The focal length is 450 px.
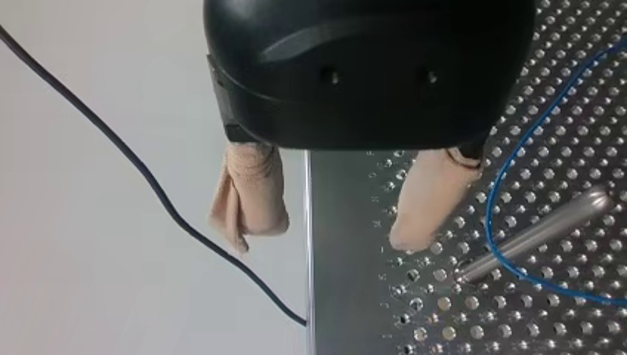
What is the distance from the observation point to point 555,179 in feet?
1.190

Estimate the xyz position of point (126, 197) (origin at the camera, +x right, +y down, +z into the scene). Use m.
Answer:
(-0.146, 0.005, 0.342)

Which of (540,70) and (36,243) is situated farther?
(540,70)

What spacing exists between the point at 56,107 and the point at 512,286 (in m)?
0.381

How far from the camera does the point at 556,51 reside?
1.367 feet

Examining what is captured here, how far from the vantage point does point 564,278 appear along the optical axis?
33.1 centimetres

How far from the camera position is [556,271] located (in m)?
0.333

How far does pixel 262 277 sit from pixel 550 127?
0.270 meters

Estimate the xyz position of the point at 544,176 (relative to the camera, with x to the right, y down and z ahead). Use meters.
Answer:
(0.182, -0.012, 0.363)

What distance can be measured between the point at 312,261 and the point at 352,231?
37mm

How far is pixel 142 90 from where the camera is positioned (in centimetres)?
37.5

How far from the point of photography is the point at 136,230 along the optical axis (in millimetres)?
336

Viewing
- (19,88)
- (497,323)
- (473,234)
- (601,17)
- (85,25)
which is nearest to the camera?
(497,323)

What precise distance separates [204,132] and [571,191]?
0.297 metres

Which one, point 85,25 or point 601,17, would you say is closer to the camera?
point 85,25

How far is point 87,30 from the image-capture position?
0.398 metres

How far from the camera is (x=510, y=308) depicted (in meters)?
0.320
